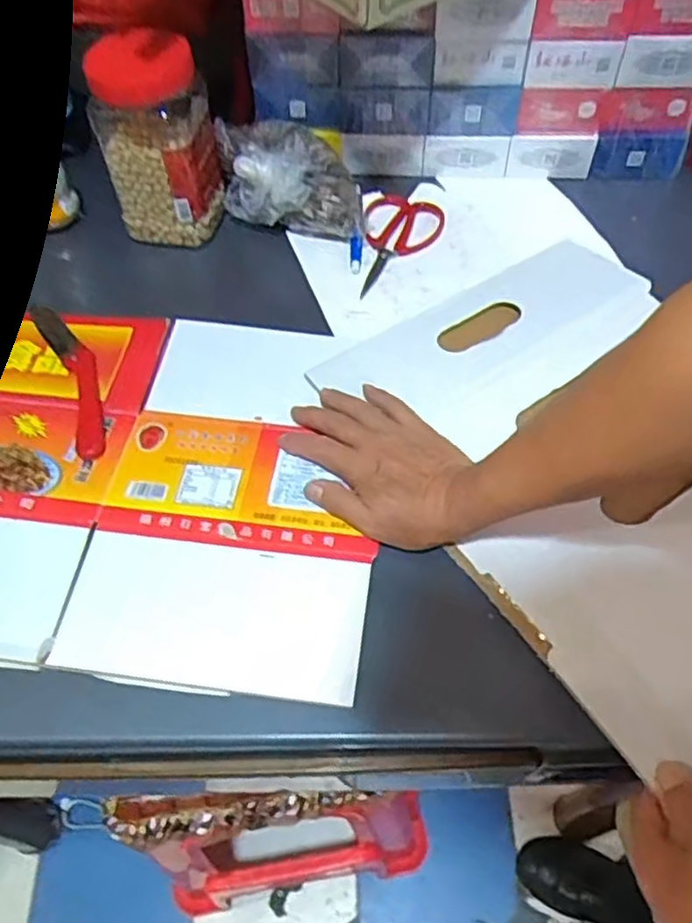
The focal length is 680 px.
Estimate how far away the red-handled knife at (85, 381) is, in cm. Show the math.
Edge pixels: (47, 307), (99, 458)
Physical size across the line of sight: about 13.8 cm
Apparent size = sqrt((99 - 47)^2 + (458 - 307)^2) = 160 px
Depth = focal length * physical size / apparent size = 680 * 13.8 / 160 = 58.6 cm
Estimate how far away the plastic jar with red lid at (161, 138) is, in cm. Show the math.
Edge pixels: (131, 29), (177, 247)
Physical size across the line of sight: about 21.3 cm
Apparent size = sqrt((177 - 131)^2 + (247 - 29)^2) = 223 px
Depth = focal length * physical size / apparent size = 680 * 21.3 / 223 = 65.0 cm
